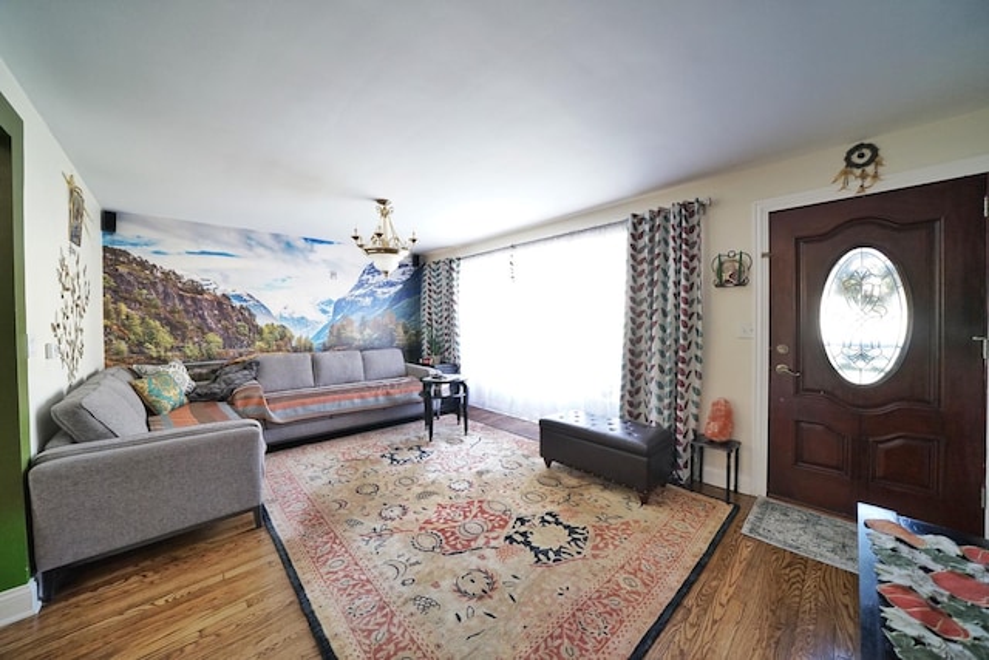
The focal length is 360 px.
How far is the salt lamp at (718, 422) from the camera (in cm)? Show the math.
Edge pixels: (719, 397), (719, 442)
Real span: about 33.4 cm
Span in pixels = 442 - 397 = 45 px
Depth = focal length * real span / span in pixels = 360 * 33.4 / 45 = 267.2 cm
